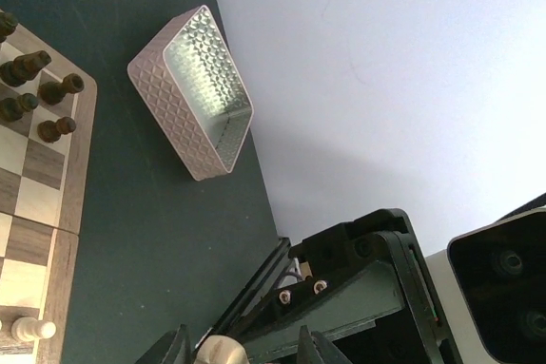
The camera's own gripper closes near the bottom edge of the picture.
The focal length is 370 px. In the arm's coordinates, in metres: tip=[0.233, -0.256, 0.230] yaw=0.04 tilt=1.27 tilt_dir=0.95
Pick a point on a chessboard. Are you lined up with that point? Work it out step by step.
Chessboard: at (11, 187)
Going straight down, the gripper lands at: (245, 350)
Offset right in the picture: about 0.032 m (measured parallel to the ground, though from here the point appears left of the landing spot)
Offset up in the picture: about 0.111 m
Picture right, in the arm's axes = (cos(yaw), sin(yaw)) = (cos(0.04), sin(0.04)) = (0.999, 0.040)
Picture up, in the arm's axes = (-sin(yaw), cos(yaw)) = (-0.040, 0.999)
Move = offset right * picture right + offset up * picture up = 0.032 * (0.999, 0.040) + 0.111 * (-0.040, 0.999) = (0.028, 0.112) m
Target = tip + move = (0.233, -0.256) + (0.028, 0.112) = (0.261, -0.144) m
Length of the move = sqrt(0.028^2 + 0.112^2) = 0.115 m
Lined up (within 0.02 m)? 0.115 >= 0.02, so no
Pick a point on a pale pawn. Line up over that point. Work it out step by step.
Pale pawn: at (27, 328)
Going straight down, the gripper lands at: (245, 350)
Offset right in the picture: about 0.061 m (measured parallel to the ground, though from here the point appears left of the landing spot)
Offset up in the picture: about 0.023 m
Picture right, in the arm's axes = (cos(yaw), sin(yaw)) = (cos(0.04), sin(0.04)) = (0.999, 0.040)
Picture up, in the arm's axes = (-sin(yaw), cos(yaw)) = (-0.040, 0.999)
Move = offset right * picture right + offset up * picture up = 0.061 * (0.999, 0.040) + 0.023 * (-0.040, 0.999) = (0.060, 0.025) m
Target = tip + move = (0.233, -0.256) + (0.060, 0.025) = (0.293, -0.231) m
Length of the move = sqrt(0.060^2 + 0.025^2) = 0.065 m
Lined up already (within 0.02 m)? 0.065 >= 0.02, so no
